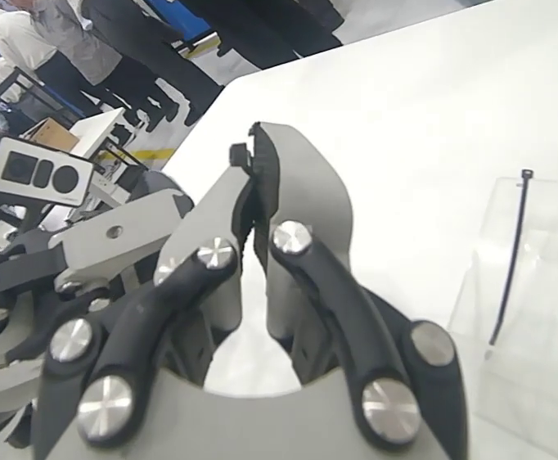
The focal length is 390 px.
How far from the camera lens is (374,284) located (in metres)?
0.276

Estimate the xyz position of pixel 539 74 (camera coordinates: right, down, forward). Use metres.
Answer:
(0.198, -0.118, 0.269)

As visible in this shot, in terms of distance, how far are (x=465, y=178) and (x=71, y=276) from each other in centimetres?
25.5

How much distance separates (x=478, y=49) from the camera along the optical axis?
0.320m

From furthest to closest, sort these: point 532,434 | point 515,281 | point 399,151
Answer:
point 399,151 → point 515,281 → point 532,434

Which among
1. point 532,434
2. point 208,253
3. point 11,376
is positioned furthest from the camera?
point 532,434

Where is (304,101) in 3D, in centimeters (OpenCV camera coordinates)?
(3.8, -17.0, 46.3)

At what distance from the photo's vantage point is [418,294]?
25.3 centimetres

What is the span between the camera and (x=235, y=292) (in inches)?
3.46

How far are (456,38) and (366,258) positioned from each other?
243 mm

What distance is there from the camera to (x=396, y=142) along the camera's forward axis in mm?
328

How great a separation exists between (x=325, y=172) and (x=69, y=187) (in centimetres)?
18.9

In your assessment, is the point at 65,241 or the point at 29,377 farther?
the point at 29,377

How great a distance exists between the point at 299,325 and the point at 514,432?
6.47 inches

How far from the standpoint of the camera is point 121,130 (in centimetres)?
265.9

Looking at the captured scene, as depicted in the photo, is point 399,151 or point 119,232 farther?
point 399,151

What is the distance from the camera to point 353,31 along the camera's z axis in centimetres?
171.9

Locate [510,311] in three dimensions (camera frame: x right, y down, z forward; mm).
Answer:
(126, 41, 218)

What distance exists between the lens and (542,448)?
0.187 m

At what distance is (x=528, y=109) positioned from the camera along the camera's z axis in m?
0.263

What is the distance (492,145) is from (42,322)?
11.45 inches

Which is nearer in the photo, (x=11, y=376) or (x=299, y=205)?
(x=299, y=205)
